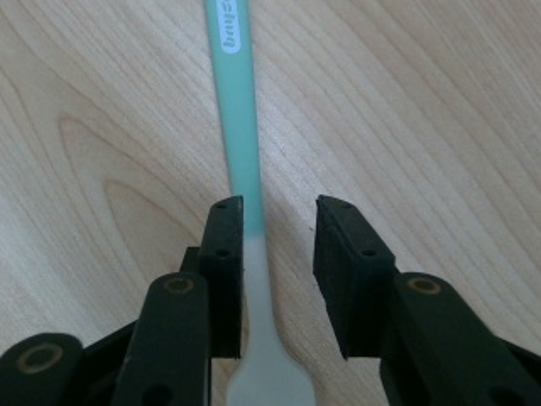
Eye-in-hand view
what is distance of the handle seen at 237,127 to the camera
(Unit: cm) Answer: 12.9
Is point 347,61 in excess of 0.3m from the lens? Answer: no
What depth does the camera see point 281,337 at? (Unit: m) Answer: 0.134
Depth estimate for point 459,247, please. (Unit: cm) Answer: 14.0
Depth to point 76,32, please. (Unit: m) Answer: 0.127
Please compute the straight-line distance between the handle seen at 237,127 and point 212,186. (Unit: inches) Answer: 0.9
